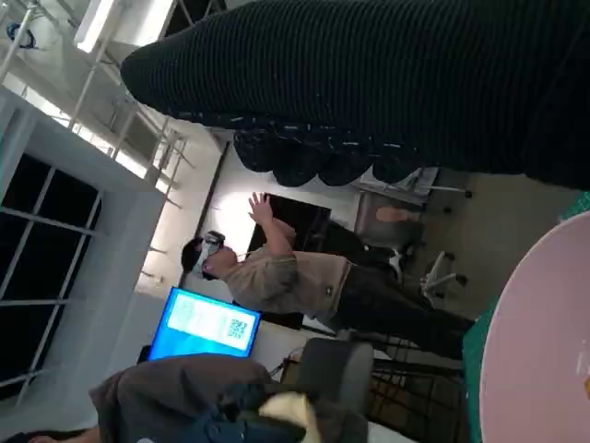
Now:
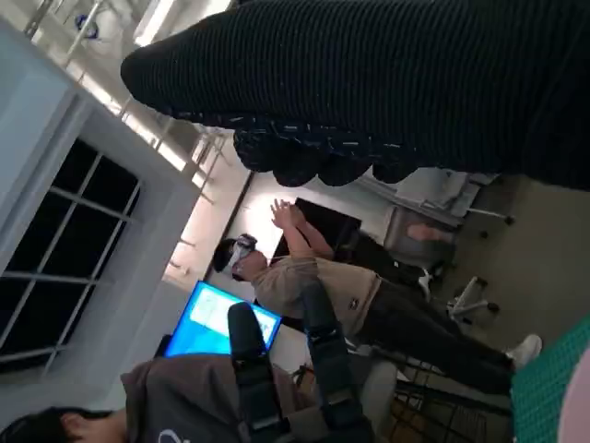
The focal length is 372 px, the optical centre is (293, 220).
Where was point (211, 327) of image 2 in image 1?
[190, 332]
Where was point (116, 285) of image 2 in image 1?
[87, 302]
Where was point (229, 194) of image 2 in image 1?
[195, 197]
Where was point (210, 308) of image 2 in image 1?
[188, 314]
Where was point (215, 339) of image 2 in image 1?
[196, 343]
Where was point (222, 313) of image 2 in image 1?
[200, 317]
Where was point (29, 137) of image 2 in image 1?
out of view
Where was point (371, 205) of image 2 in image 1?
[339, 193]
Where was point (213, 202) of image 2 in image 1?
[180, 206]
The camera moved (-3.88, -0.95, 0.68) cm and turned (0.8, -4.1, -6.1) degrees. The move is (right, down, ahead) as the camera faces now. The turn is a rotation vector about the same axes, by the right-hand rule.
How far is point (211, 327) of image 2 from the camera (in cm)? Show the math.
Same point in image 1: (190, 332)
Lens distortion: small
Corrected for the turn = (190, 332) rotated by (-0.8, 4.1, 6.1) degrees = (206, 326)
Shift in x = 206 - 211 = -5 px, too small to triangulate
Estimated depth ≈ 299.5 cm
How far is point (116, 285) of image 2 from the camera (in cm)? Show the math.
Same point in image 1: (87, 302)
Lens distortion: small
Corrected for the turn = (87, 302) rotated by (-0.8, 4.1, 6.1) degrees = (113, 284)
Shift in x = 113 - 116 = -3 px, too small to triangulate
Estimated depth ≈ 337.3 cm
